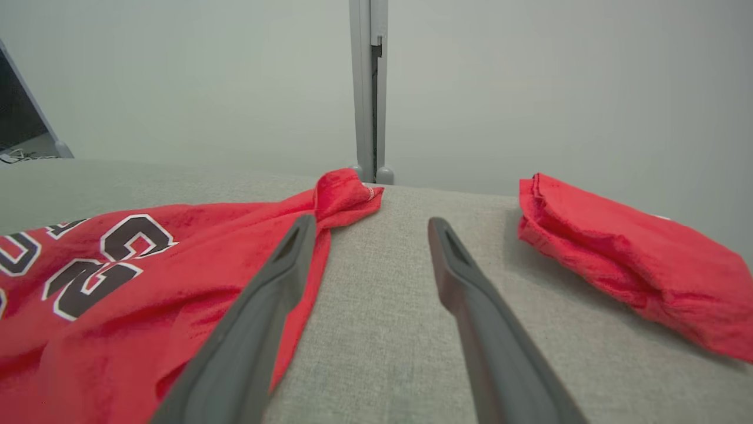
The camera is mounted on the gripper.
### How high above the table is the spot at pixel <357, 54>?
Its height is 111 mm.

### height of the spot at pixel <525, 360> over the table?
It's 111 mm up.

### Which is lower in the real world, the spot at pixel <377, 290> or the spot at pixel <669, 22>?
It's the spot at pixel <377, 290>.

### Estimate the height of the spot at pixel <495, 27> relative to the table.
Its height is 159 mm.

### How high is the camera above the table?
The camera is at 169 mm.

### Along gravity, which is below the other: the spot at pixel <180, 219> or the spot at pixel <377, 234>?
The spot at pixel <377, 234> is lower.

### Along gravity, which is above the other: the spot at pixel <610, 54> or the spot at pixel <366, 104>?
It's the spot at pixel <610, 54>.

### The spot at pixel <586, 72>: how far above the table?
Its height is 104 mm.

